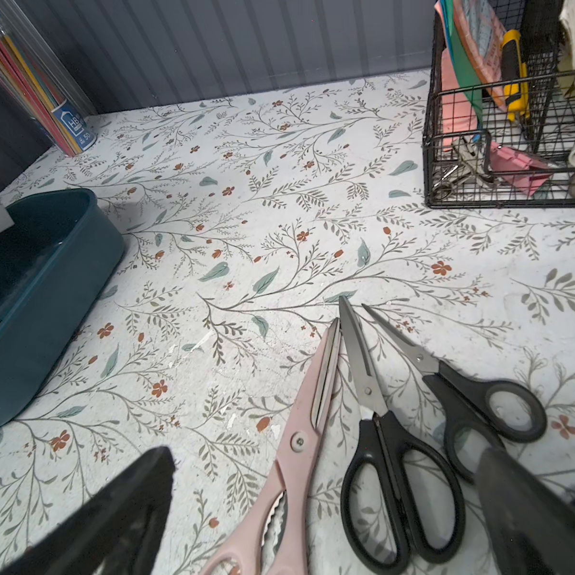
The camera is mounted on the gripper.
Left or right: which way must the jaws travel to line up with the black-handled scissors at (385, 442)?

right

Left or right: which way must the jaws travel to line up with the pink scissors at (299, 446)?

left

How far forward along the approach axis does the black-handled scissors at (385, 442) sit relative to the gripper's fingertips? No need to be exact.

8 cm

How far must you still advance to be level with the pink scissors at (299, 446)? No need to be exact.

8 cm

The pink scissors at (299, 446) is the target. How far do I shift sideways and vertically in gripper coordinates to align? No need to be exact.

2 cm to the left / 10 cm down

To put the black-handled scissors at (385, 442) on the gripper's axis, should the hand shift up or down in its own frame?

down

